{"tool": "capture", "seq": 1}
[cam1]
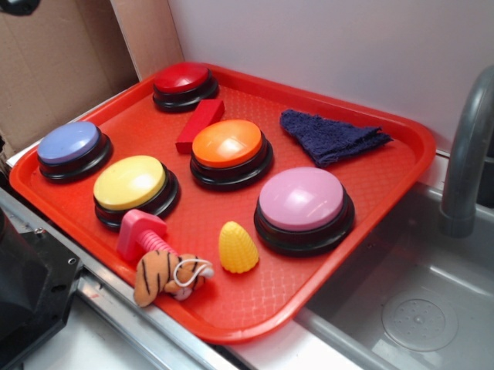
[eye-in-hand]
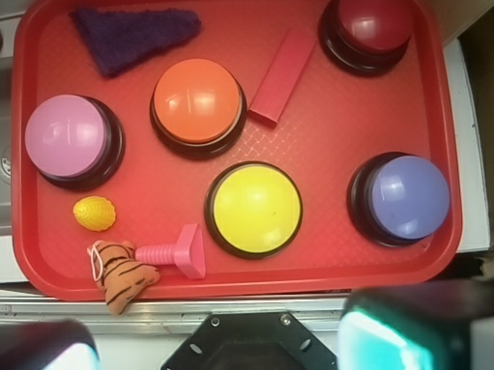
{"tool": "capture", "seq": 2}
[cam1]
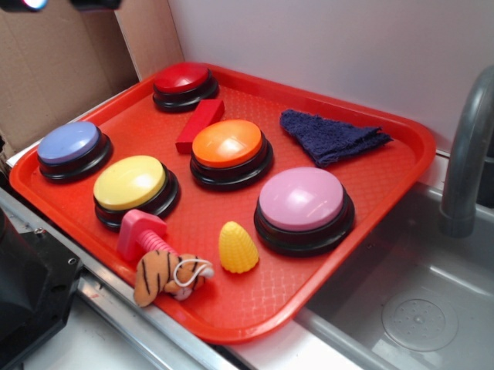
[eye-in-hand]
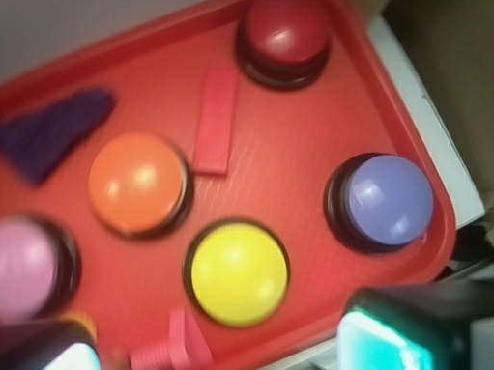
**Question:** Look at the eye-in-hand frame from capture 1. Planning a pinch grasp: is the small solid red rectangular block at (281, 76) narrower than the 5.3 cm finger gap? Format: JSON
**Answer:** {"result": true}

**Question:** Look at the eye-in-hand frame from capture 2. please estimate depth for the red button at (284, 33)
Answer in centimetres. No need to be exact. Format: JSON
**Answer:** {"result_cm": 25}

